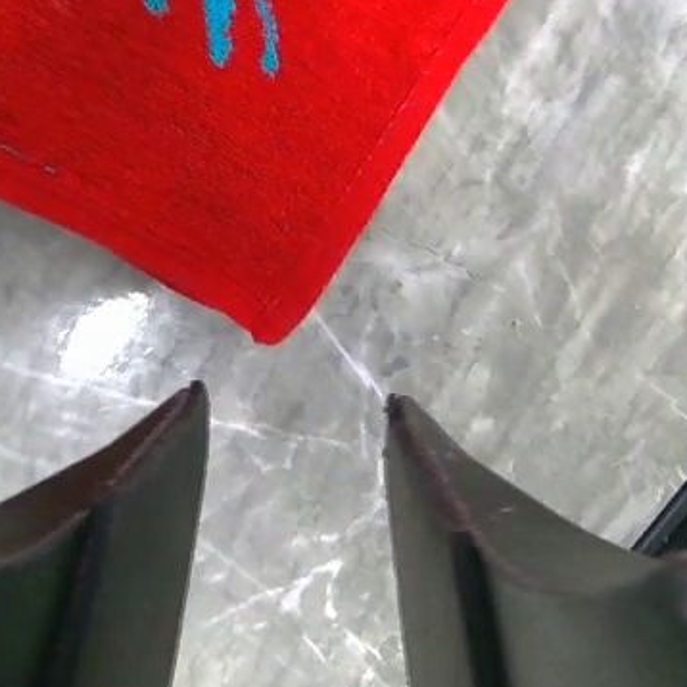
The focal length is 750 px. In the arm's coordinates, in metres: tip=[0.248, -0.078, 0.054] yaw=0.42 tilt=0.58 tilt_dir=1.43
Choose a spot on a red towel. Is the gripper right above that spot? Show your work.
Red towel: at (189, 58)
Spot straight below the gripper: (246, 329)
Gap right in the picture ≈ -0.011 m
Gap up in the picture ≈ 0.064 m
Picture right, in the arm's axes = (cos(yaw), sin(yaw)) = (cos(0.42), sin(0.42)) = (0.913, 0.408)
Picture up, in the arm's axes = (-sin(yaw), cos(yaw)) = (-0.408, 0.913)
Move = gap right × picture right + gap up × picture up = -0.011 × (0.913, 0.408) + 0.064 × (-0.408, 0.913) = (-0.036, 0.054) m
Target = tip + move = (0.248, -0.078) + (-0.036, 0.054) = (0.212, -0.024) m
Distance to move = √((-0.036)² + 0.054²) = 0.065 m
Lined up (within 0.02 m)? 0.065 ≥ 0.02, so no
